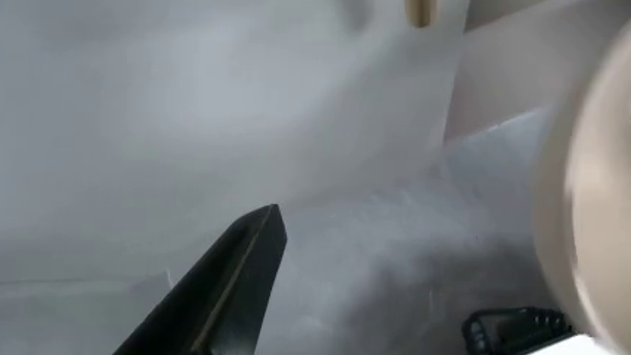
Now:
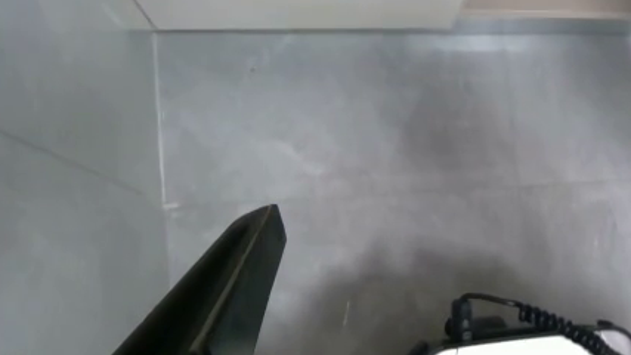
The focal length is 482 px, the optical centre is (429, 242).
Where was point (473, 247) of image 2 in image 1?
hidden
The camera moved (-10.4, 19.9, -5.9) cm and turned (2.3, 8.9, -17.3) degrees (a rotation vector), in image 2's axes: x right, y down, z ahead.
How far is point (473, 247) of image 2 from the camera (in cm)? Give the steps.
Match in image 1: hidden, so can't triangulate
Depth by eye ~ 81.1 cm
